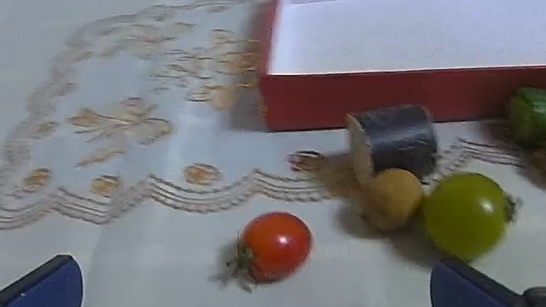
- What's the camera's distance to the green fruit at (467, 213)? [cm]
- 18.4 centimeters.
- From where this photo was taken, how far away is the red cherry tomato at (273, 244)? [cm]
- 19.7 centimeters.
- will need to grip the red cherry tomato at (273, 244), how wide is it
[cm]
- 2.6 centimeters.
